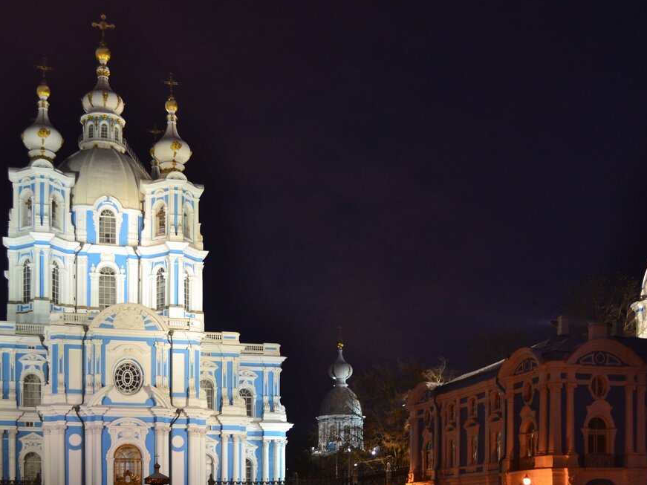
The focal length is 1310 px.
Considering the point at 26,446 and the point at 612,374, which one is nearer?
the point at 612,374

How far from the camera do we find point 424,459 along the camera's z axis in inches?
2443

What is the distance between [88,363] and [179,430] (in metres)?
6.89

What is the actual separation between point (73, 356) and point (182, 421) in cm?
766

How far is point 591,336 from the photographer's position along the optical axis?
49.4 meters

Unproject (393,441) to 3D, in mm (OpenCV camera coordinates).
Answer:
(4081, 11636, 76669)

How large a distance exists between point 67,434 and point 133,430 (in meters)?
3.90

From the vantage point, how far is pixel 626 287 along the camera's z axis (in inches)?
3023

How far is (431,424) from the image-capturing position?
61.3m

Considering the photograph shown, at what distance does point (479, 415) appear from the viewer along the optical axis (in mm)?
55664

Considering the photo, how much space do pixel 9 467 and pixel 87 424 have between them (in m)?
5.94

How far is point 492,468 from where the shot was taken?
53.1 m

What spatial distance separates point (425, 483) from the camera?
60.6 metres

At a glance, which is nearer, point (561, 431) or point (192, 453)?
point (561, 431)

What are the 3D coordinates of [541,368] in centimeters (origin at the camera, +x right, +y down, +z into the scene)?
(811, 469, 4871)

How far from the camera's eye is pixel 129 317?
259 feet

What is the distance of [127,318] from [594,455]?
37734 millimetres

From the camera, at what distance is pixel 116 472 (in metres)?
77.2

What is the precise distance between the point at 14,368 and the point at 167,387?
9279 mm

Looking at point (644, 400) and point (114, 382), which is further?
point (114, 382)

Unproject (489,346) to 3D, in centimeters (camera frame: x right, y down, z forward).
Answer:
(991, 619, 7814)
